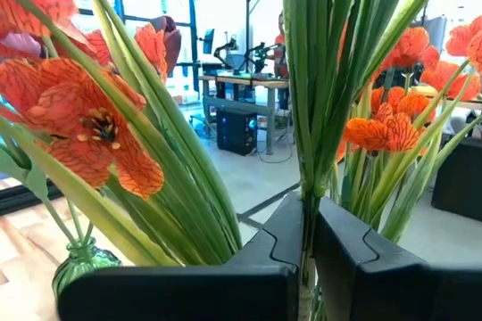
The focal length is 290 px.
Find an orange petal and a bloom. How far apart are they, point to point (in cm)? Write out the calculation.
Orange petal: at (84, 156), depth ≈ 8.7 cm
Bloom: at (60, 102), depth ≈ 8.2 cm
Difference across the image ≈ 1.6 cm
Depth difference = 8.7 - 8.2 = 0.5 cm
Total distance = sqrt(difference across the image^2 + depth difference^2) = sqrt(1.6^2 + 0.5^2) = 1.7 cm
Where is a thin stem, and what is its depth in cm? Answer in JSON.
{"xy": [78, 226], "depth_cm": 31.1}
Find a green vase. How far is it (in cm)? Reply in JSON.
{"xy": [87, 259], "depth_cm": 30.6}
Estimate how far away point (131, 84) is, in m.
0.096
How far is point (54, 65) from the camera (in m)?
0.084
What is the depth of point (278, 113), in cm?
351.1
